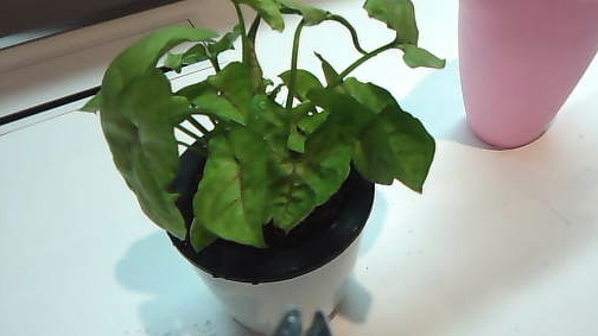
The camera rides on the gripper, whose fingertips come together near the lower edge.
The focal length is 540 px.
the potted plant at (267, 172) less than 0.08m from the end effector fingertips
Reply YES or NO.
NO
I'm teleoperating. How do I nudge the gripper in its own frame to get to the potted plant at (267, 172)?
left by 0.035m, down by 0.066m, forward by 0.142m
